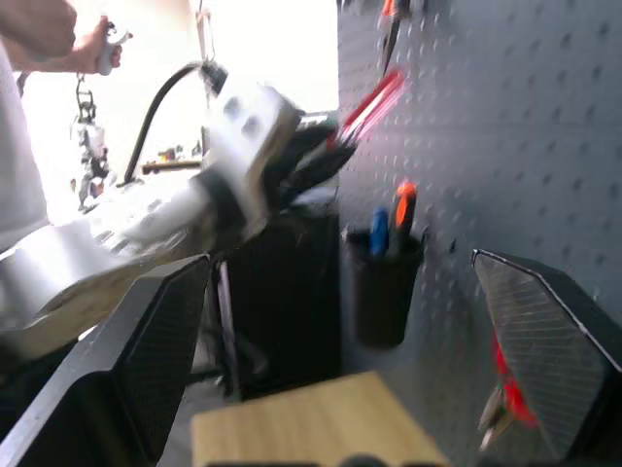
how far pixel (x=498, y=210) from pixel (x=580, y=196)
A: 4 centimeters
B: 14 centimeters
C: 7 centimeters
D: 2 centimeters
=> C
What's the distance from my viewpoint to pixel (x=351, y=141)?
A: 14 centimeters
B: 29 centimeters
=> B
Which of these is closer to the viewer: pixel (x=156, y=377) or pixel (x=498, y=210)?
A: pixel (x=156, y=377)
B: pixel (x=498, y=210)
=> A
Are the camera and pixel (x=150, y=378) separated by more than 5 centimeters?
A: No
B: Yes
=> B
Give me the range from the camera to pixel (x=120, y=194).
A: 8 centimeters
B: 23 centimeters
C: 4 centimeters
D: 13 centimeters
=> B
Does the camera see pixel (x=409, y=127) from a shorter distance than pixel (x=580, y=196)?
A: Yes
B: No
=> B
